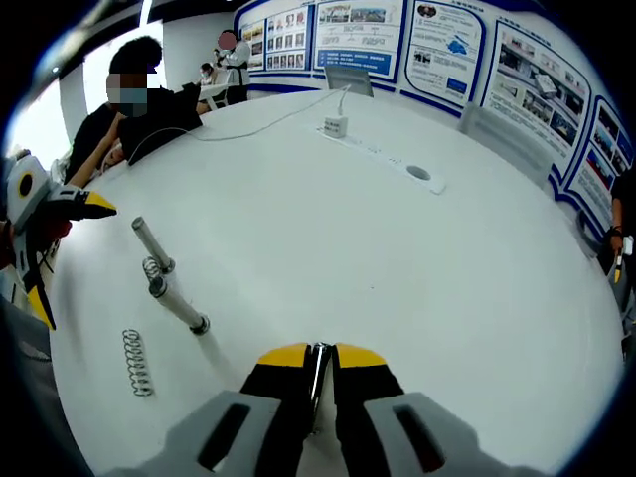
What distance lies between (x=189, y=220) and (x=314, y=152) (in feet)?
0.677

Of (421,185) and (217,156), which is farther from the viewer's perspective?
(217,156)

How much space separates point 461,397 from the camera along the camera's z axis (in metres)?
0.095

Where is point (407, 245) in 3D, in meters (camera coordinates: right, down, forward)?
(0.081, 0.000, 0.187)

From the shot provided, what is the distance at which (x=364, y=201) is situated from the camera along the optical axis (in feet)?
0.741

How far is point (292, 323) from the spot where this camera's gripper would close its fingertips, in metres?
0.027

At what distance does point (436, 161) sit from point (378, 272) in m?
0.302

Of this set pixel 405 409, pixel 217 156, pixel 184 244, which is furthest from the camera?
pixel 217 156

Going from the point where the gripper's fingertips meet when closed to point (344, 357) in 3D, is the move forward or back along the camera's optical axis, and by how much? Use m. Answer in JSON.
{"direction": "back", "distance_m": 0.040}

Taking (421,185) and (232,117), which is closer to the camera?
(421,185)

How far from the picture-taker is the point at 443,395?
3.91 inches

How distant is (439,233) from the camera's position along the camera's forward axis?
0.662 feet

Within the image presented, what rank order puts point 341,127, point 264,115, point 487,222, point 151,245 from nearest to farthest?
point 151,245, point 487,222, point 341,127, point 264,115

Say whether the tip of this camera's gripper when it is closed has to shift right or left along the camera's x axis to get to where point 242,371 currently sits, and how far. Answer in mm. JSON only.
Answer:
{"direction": "left", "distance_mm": 55}

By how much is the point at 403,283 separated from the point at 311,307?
3.03 inches

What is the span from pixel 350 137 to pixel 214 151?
0.251 m

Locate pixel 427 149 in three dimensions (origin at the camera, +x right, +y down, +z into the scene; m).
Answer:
(0.223, -0.204, 0.369)

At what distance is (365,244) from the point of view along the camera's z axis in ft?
0.603

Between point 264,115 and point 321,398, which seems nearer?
point 321,398

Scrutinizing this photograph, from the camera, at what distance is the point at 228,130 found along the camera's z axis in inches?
14.84

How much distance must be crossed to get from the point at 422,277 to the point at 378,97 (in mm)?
2308

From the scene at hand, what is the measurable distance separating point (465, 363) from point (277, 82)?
3.743 meters

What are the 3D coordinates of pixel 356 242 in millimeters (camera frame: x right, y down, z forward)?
(30, -2, 185)

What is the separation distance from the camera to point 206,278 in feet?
0.494

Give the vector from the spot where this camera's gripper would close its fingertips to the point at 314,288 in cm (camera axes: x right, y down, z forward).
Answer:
(-1.0, -3.0, 2.8)

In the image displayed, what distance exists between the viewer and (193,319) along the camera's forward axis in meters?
0.111

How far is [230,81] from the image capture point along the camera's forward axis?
1.559 meters
